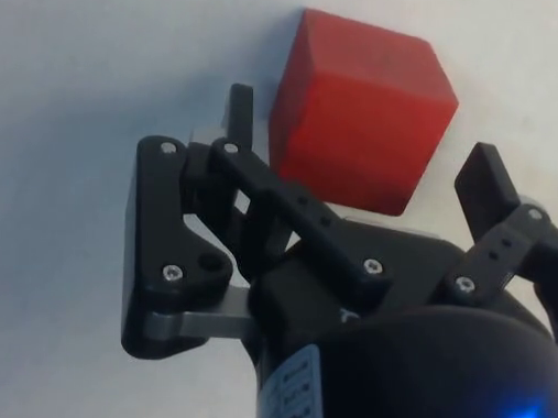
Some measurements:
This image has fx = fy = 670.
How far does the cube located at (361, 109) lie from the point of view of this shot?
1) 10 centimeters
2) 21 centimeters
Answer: 2
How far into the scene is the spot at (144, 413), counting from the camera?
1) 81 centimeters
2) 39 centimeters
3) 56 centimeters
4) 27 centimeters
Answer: 2
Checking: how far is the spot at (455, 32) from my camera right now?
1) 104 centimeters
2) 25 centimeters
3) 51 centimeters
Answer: 2
